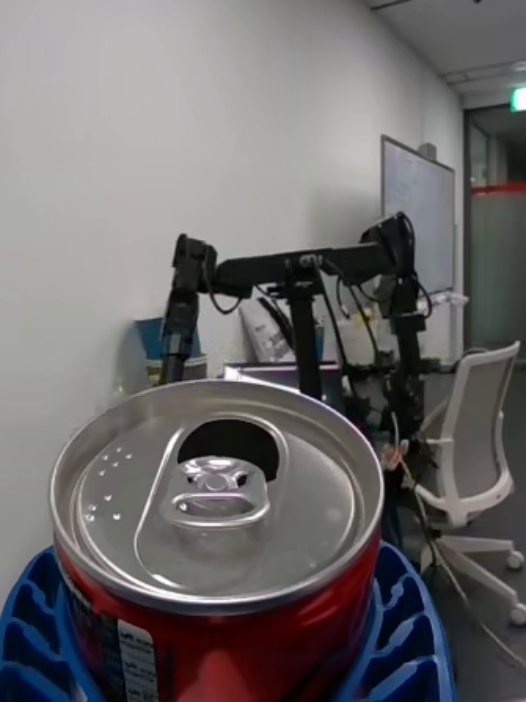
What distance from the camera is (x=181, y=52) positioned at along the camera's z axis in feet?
7.018

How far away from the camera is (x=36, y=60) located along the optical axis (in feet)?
5.165

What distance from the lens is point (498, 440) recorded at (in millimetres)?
2445

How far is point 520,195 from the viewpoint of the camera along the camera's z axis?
259.08 inches

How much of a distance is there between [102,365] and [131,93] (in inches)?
33.95

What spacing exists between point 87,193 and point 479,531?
2.248 m

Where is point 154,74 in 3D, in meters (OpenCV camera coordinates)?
(-0.359, -0.918, 2.008)

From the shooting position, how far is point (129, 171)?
1910 mm

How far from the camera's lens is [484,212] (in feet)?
22.298

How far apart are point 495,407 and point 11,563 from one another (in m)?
1.740

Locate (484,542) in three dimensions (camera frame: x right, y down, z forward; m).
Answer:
(0.883, 0.768, 2.542)

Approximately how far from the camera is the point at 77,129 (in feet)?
5.608

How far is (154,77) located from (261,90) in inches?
30.29

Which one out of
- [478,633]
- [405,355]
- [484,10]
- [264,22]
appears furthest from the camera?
[484,10]

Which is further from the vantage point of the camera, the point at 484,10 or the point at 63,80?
the point at 484,10

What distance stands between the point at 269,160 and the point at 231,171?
1.131 ft

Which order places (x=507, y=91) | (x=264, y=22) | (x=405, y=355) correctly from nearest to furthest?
(x=405, y=355) → (x=264, y=22) → (x=507, y=91)

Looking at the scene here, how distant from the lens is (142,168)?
77.36 inches

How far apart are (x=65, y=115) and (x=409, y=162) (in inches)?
96.36

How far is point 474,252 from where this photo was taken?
22.546ft

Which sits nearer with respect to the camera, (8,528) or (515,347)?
(8,528)

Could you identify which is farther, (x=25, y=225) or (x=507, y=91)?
(x=507, y=91)

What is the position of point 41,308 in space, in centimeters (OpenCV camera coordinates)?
(-59.2, -11.4, 160.8)
